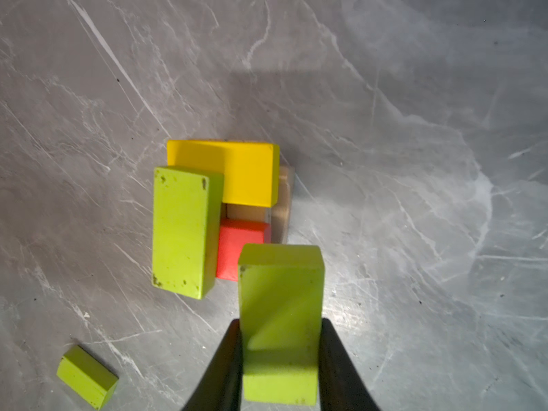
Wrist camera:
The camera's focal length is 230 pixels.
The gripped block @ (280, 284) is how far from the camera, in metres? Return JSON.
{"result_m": 0.078}
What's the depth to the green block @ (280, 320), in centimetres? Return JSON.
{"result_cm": 8.2}
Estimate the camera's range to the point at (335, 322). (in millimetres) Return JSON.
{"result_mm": 185}
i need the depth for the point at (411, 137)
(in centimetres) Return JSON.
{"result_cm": 14.9}
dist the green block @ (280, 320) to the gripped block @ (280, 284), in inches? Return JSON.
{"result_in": 0.5}
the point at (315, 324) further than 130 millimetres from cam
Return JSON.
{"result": false}
